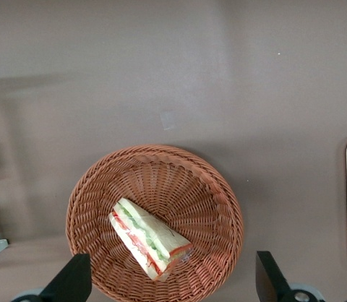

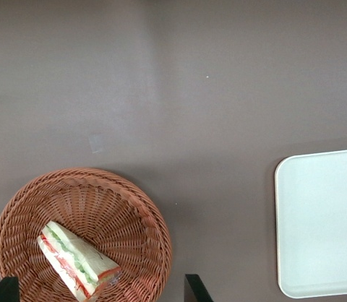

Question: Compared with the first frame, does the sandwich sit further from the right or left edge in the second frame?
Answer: right

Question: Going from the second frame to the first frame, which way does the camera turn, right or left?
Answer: left

